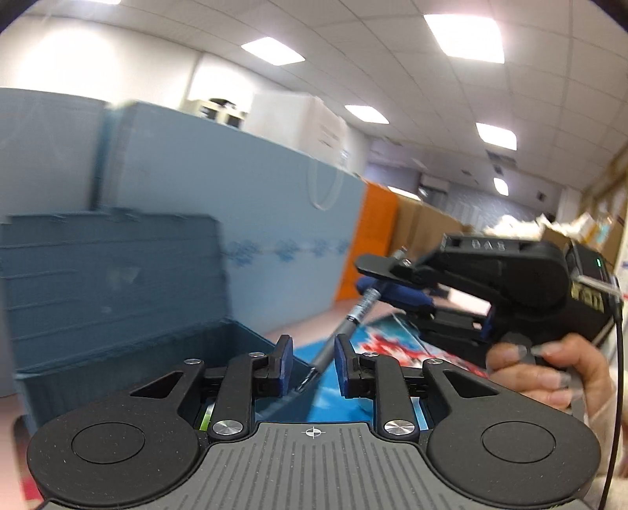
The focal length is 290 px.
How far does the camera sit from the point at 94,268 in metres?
0.161

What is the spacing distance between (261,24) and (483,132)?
3233 mm

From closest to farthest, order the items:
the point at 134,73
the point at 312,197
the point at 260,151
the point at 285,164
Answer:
the point at 260,151
the point at 285,164
the point at 312,197
the point at 134,73

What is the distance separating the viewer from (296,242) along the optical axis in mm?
423

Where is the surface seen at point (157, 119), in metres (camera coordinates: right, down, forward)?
(-0.132, -0.127, 0.196)

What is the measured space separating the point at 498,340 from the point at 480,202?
21.153 feet

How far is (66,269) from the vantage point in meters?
0.143

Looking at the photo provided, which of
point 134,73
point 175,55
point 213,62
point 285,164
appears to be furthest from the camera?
point 213,62

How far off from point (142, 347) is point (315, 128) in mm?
359

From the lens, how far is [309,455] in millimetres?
53

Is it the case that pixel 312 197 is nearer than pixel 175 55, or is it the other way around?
pixel 312 197

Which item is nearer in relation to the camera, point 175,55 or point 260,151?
point 260,151

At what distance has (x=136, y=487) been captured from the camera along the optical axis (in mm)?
36

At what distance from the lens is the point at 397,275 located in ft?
0.653

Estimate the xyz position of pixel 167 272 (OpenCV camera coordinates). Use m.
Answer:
(-0.120, 0.002, 0.217)

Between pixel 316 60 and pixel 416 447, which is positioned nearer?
pixel 416 447

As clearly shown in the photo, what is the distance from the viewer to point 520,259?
0.431 ft

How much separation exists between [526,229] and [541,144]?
96.53 inches

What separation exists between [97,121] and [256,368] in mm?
234

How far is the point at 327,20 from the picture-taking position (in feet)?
6.467

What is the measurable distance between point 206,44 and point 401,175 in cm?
467.0

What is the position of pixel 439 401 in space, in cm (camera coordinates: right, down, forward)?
(3.5, 3.7, 7.1)

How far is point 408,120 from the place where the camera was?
4.264 m
